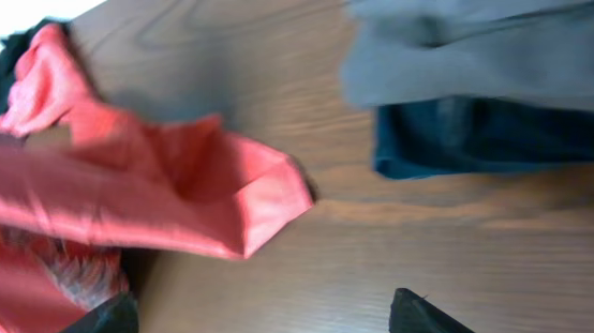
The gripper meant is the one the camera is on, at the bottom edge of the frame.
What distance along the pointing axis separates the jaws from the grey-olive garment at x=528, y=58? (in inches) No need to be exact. 3
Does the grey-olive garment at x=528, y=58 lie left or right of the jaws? right
